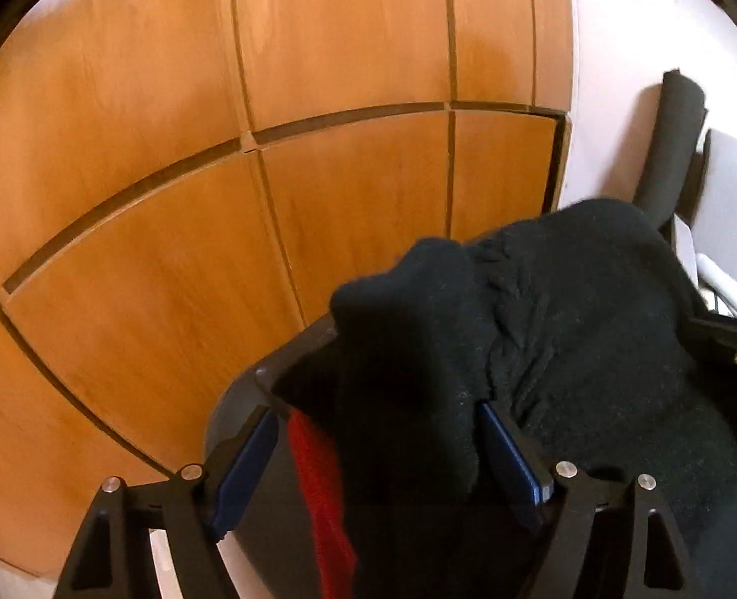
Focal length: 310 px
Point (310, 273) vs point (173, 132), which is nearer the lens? point (173, 132)
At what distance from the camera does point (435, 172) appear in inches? 19.6 in
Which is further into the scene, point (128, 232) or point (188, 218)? point (188, 218)
